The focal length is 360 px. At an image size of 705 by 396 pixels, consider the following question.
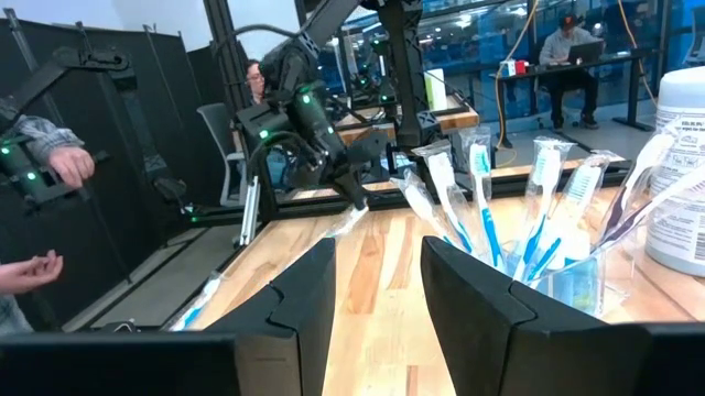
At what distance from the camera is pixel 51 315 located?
2064 millimetres

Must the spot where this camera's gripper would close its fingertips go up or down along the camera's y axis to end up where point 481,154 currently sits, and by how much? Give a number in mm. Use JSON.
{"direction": "up", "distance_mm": 58}

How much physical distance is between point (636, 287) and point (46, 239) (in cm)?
271.7

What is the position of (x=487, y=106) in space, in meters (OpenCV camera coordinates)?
(1.675, -1.096, 4.384)

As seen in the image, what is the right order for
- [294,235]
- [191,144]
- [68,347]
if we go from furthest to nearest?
[191,144] > [294,235] > [68,347]

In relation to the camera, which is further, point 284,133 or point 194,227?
point 194,227

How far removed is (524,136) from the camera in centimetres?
421.8

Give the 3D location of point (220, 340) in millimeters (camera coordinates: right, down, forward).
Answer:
(-13, 14, 35)

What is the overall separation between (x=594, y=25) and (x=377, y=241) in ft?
16.228

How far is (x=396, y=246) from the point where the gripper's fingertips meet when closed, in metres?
0.480

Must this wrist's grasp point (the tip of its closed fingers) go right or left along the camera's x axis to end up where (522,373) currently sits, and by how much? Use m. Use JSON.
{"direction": "right", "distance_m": 0.018}

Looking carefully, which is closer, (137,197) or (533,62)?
(137,197)

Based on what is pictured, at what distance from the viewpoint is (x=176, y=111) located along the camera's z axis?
3.141 metres

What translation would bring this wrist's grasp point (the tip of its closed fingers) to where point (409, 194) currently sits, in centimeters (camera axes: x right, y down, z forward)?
(4.1, -2.0, 21.1)

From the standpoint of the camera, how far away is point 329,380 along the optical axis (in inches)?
13.65

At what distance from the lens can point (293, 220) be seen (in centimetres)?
77.7

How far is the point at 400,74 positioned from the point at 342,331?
44.2 centimetres

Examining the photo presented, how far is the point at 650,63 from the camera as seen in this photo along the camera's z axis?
4.232 m

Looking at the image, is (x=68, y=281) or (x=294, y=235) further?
(x=68, y=281)

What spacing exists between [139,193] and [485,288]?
3.235m

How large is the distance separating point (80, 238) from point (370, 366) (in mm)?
2638

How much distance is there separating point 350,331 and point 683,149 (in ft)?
1.309

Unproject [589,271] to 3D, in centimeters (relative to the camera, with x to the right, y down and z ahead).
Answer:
(22.5, 7.1, 33.4)

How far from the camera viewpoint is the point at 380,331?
398 mm

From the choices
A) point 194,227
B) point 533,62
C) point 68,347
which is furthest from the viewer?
point 533,62

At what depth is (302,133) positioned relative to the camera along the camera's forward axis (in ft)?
1.762

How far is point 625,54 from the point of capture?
4.108 meters
